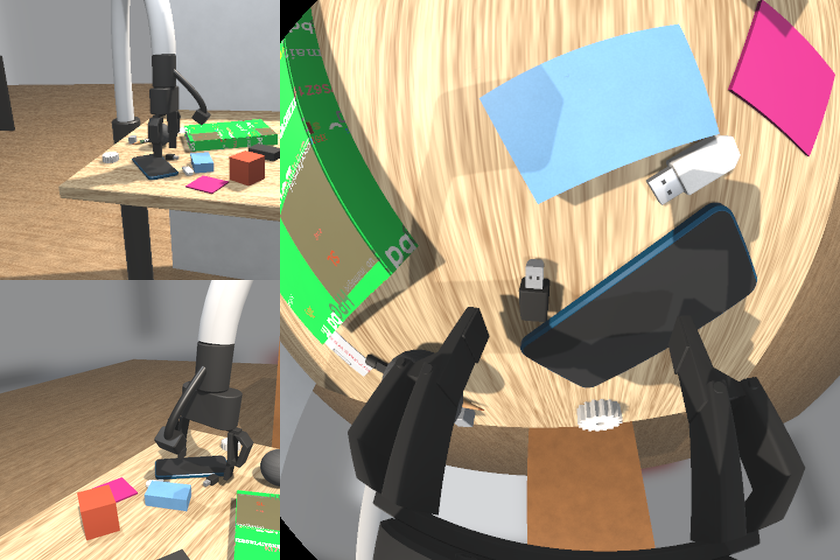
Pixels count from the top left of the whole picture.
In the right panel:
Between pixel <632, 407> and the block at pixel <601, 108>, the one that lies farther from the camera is pixel <632, 407>.
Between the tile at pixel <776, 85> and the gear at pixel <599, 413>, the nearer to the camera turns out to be the tile.
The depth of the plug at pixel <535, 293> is 0.114 m.
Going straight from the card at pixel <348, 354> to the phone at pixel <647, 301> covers 0.285 m.
